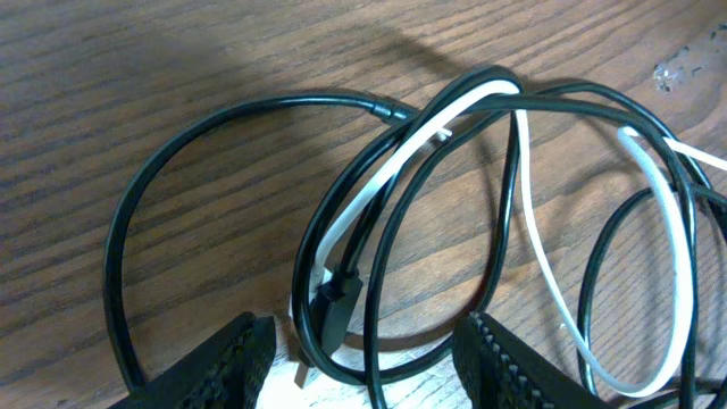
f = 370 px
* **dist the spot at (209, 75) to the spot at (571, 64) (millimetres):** 160
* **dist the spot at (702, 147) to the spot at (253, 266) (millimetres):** 236
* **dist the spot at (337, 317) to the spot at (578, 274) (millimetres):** 115
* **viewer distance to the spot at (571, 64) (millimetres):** 174
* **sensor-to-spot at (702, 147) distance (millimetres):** 196
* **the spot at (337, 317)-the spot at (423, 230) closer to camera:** spot at (337, 317)
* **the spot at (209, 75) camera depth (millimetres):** 125
